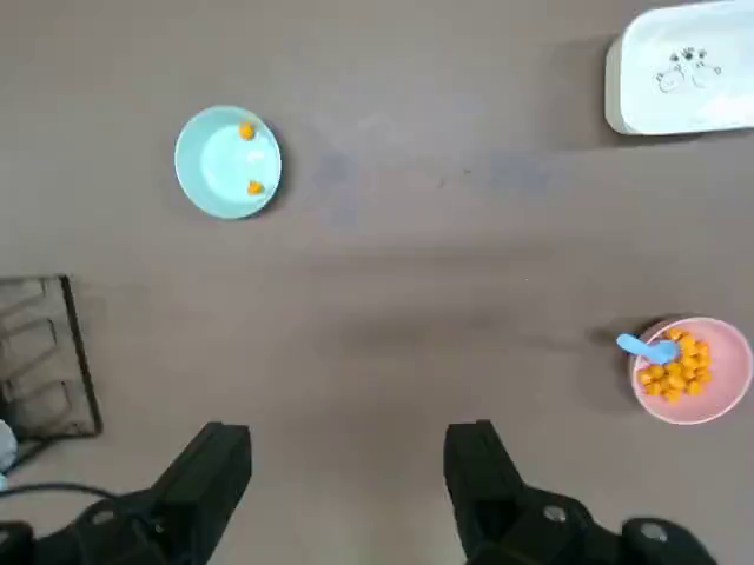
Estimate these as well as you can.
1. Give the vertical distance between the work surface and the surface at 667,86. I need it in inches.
Its height is 2.5 inches.
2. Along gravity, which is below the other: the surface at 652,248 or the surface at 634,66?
It's the surface at 652,248.
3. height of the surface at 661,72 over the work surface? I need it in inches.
Its height is 2.5 inches.
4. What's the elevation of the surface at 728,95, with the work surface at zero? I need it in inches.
It's 2.6 inches up.
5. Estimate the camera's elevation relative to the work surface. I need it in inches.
It's 22.0 inches up.
